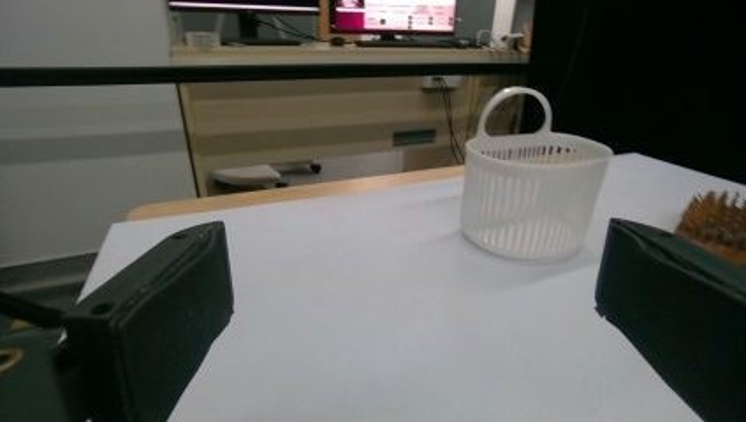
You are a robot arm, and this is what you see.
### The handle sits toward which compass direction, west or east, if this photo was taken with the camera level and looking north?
east

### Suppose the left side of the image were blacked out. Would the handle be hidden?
no

